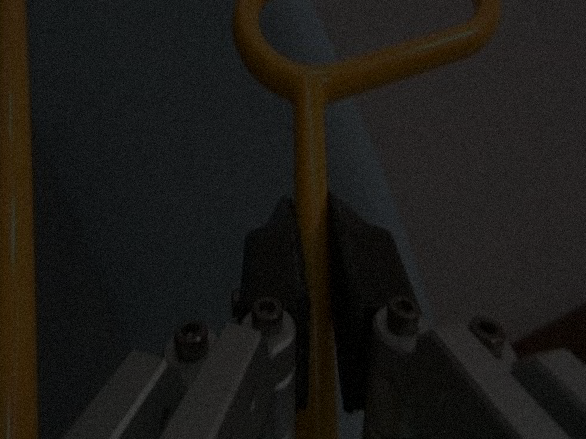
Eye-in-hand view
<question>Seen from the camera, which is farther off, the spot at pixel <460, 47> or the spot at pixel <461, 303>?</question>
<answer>The spot at pixel <461, 303></answer>
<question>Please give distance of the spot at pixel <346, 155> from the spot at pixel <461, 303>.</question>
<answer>25.9 centimetres</answer>
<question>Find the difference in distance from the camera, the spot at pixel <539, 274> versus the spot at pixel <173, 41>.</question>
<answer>7.6 centimetres</answer>
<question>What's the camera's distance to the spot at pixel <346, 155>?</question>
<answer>47.7 centimetres</answer>
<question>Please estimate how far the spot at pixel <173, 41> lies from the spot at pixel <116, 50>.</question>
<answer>7.8 centimetres</answer>
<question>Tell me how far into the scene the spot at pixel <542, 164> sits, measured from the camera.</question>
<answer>53.5 centimetres</answer>
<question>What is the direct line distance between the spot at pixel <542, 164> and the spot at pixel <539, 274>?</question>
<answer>11.5 centimetres</answer>
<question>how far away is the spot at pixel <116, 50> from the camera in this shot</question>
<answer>48.6 centimetres</answer>
